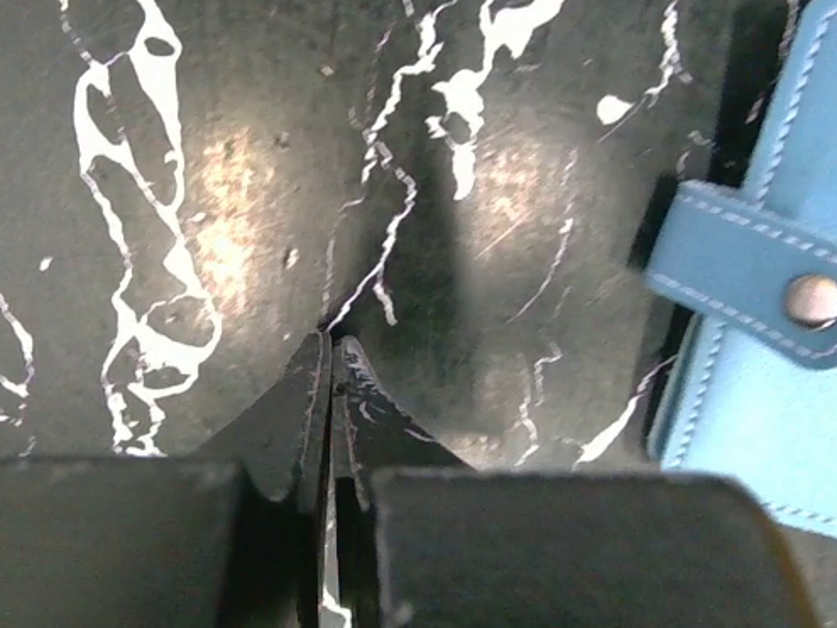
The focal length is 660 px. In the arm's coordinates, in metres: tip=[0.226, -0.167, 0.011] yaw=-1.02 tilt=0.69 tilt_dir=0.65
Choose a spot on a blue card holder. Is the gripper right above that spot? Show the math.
Blue card holder: at (770, 400)
Where the gripper would land: (331, 347)
Gap right in the picture ≈ 0.089 m
Gap up in the picture ≈ -0.003 m
Picture right, in the arm's axes = (cos(yaw), sin(yaw)) = (cos(-1.02), sin(-1.02)) = (0.523, -0.852)
Picture up, in the arm's axes = (-sin(yaw), cos(yaw)) = (0.852, 0.523)
Move = gap right × picture right + gap up × picture up = 0.089 × (0.523, -0.852) + (-0.003) × (0.852, 0.523) = (0.044, -0.077) m
Target = tip + move = (0.226, -0.167) + (0.044, -0.077) = (0.270, -0.244) m
Length of the move = √(0.044² + (-0.077)²) = 0.089 m
Lined up (within 0.02 m)? 0.089 ≥ 0.02, so no
